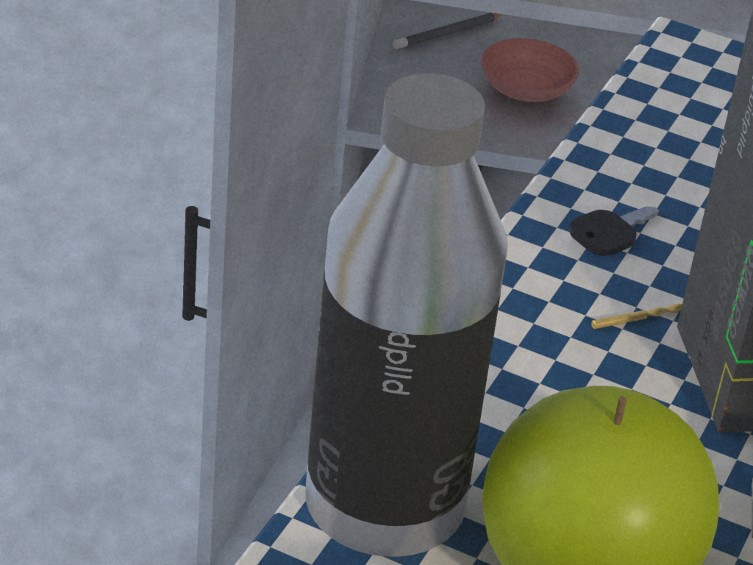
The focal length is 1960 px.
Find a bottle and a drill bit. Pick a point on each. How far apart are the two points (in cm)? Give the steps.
Bottle: pixel (407, 328), depth ~ 59.9 cm
Drill bit: pixel (634, 316), depth ~ 76.9 cm
Offset in the image plane ~ 9.2 cm
Depth offset = 76.9 - 59.9 = 17.0 cm
Total distance = sqrt(offset in the image plane**2 + depth offset**2) = sqrt(9.2**2 + 17.0**2) = 19.3 cm
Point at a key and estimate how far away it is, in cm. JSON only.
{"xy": [609, 229], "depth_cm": 81.2}
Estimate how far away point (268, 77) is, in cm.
164.6
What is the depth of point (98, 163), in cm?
242.6
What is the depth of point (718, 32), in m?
1.77
